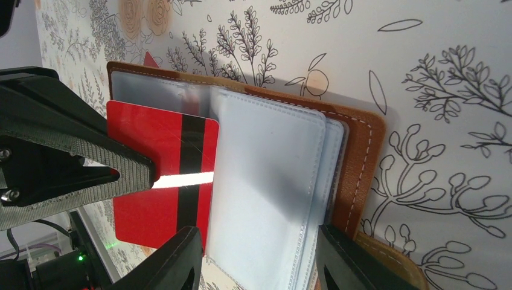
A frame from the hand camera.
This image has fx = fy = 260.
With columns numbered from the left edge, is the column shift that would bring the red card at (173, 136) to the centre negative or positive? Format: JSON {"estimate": "positive"}
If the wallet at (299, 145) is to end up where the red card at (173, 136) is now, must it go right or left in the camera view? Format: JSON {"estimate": "left"}
